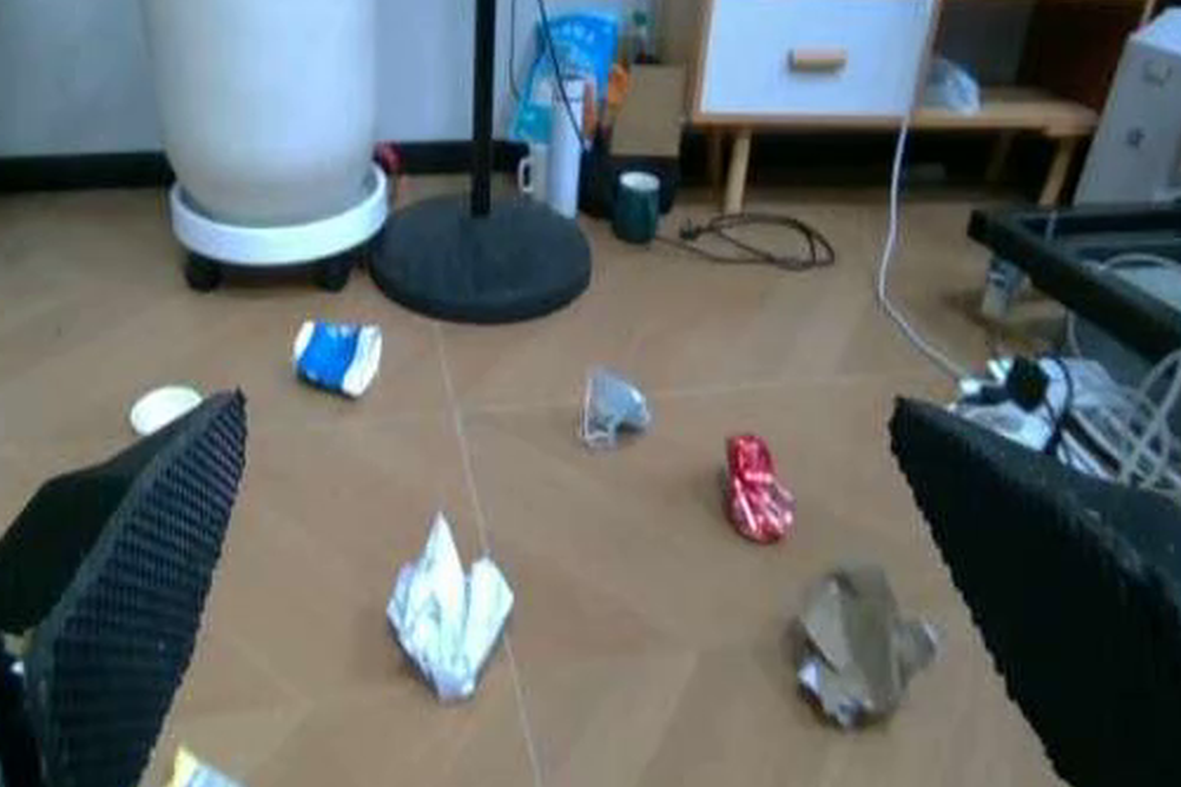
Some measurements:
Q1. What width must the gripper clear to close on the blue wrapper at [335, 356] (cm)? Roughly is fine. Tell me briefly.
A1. The blue wrapper at [335, 356]: about 12 centimeters.

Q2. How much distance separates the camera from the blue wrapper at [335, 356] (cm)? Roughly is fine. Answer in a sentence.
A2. I'd estimate 111 centimeters.

